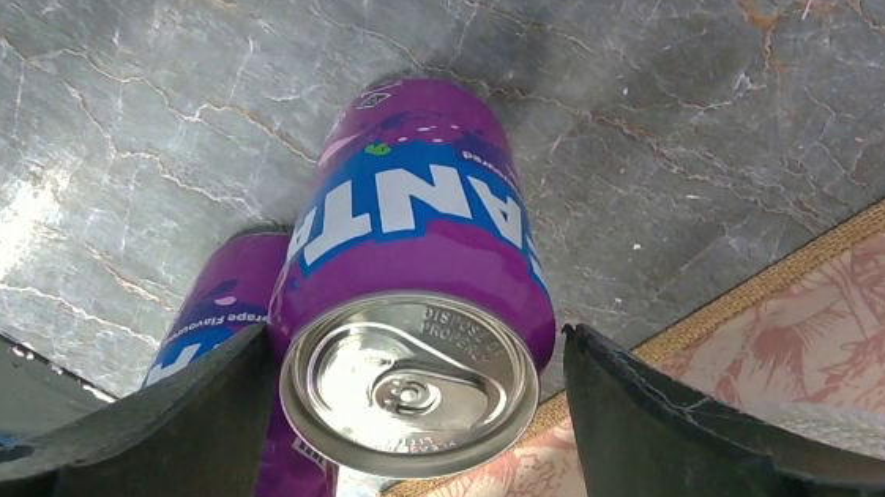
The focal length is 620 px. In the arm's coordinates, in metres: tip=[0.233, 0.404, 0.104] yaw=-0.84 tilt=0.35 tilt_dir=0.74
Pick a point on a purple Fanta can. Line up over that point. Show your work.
Purple Fanta can: at (414, 322)
Spot straight below the gripper: (418, 346)
Offset right in the image ≈ 0.000 m
Offset up in the image ≈ 0.022 m
Image right, in the arm's axes = (cos(yaw), sin(yaw)) = (cos(-0.84), sin(-0.84)) = (0.667, -0.745)
Image up, in the arm's axes = (-sin(yaw), cos(yaw)) = (0.745, 0.667)
Move = offset right · image right + offset up · image up = 0.000 · (0.667, -0.745) + 0.022 · (0.745, 0.667) = (0.016, 0.015) m
New position = tip + move = (0.233, 0.404) + (0.016, 0.015) = (0.249, 0.419) m
Length of the move = √(0.016² + 0.015²) = 0.022 m
Lined up to begin with (within 0.02 m)? 0.022 ≥ 0.02, so no
